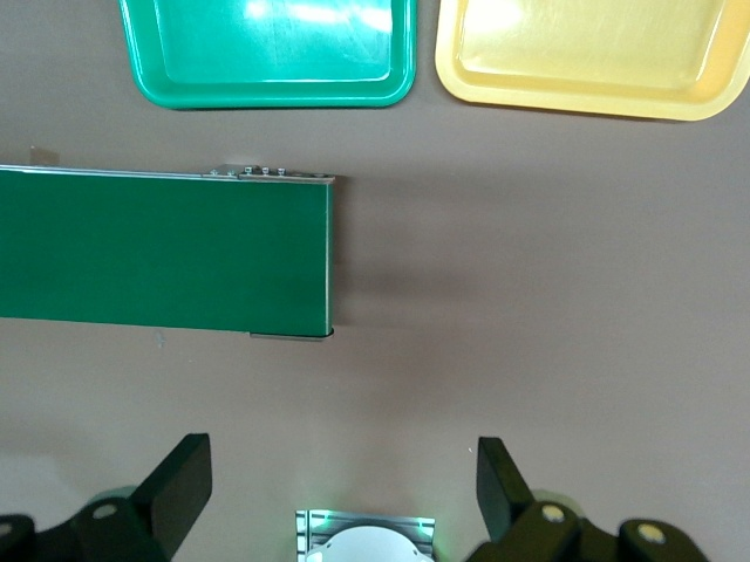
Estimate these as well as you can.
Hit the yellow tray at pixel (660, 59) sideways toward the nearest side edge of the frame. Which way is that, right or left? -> Right
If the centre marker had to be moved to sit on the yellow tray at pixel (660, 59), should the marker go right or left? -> Right
